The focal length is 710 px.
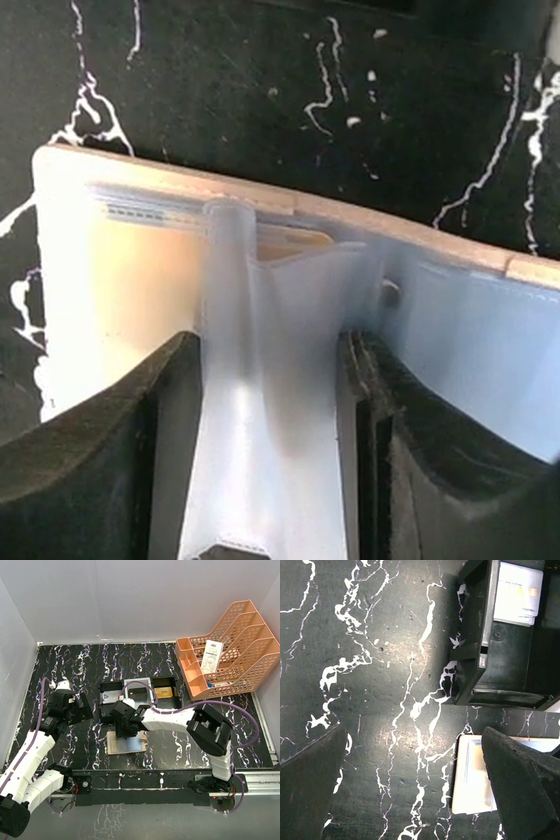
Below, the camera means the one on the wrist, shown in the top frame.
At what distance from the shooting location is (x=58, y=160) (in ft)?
0.52

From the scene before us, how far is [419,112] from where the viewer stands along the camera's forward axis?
125 mm

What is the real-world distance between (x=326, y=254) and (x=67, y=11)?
2.78 inches

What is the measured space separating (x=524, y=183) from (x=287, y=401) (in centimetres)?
7.4

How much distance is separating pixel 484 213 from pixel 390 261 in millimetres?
21

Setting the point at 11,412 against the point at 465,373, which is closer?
the point at 465,373

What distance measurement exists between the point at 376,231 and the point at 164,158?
0.155ft

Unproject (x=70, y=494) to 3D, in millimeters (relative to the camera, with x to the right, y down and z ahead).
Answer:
(-20, 20, 68)

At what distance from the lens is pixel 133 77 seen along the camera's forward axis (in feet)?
0.46

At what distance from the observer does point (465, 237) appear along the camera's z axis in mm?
133

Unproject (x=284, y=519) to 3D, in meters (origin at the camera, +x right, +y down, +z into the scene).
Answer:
(0.001, 0.063, 0.186)

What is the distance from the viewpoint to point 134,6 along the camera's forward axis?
13.4 cm

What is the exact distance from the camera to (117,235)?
0.16m

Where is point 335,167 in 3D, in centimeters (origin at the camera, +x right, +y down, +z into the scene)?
(1.1, -2.2, 13.6)

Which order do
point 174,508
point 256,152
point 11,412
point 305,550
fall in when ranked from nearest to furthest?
point 174,508
point 256,152
point 305,550
point 11,412

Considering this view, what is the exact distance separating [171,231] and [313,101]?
0.149 feet

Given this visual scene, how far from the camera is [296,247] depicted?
14.4cm

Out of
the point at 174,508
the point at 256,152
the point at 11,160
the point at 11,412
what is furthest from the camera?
the point at 11,412

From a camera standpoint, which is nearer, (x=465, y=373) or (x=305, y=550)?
(x=465, y=373)

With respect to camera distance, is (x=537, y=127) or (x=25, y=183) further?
(x=25, y=183)

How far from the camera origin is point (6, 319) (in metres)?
0.19

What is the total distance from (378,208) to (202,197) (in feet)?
0.12

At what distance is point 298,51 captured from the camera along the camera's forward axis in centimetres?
12.7
